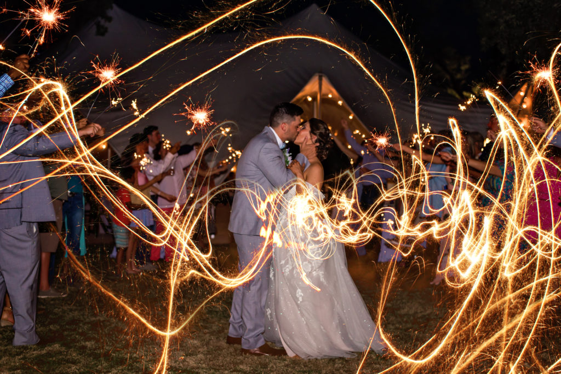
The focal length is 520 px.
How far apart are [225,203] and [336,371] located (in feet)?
35.0

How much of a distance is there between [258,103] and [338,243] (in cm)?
646

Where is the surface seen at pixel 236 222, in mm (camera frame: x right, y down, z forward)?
(-366, 298, 4324)

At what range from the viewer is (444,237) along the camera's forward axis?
6.93 metres

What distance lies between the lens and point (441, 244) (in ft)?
22.9

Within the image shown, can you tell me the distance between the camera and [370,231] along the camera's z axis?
31.8ft

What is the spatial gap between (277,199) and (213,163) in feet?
19.4

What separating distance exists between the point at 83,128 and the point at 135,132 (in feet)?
19.1

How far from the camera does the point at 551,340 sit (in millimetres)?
4641

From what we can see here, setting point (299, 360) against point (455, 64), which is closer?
point (299, 360)

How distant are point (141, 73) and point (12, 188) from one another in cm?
623

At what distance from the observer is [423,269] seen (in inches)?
306

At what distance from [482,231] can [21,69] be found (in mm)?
5066

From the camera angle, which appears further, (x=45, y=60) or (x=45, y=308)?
(x=45, y=60)

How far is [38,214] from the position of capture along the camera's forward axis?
436 centimetres

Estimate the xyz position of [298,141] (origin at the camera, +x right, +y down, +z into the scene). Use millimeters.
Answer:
(169, -416, 4805)

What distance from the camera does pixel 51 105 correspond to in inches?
190

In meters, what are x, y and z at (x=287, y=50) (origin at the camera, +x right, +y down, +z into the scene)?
(0.14, -2.73, 10.41)

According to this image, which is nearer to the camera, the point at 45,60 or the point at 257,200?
the point at 257,200

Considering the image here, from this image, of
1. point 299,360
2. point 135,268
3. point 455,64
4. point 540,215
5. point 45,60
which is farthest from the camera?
point 455,64

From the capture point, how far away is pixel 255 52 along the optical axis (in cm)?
1045

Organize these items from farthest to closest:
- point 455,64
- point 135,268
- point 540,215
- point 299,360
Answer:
point 455,64 > point 135,268 > point 540,215 > point 299,360

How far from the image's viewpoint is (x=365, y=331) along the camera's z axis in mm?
4496
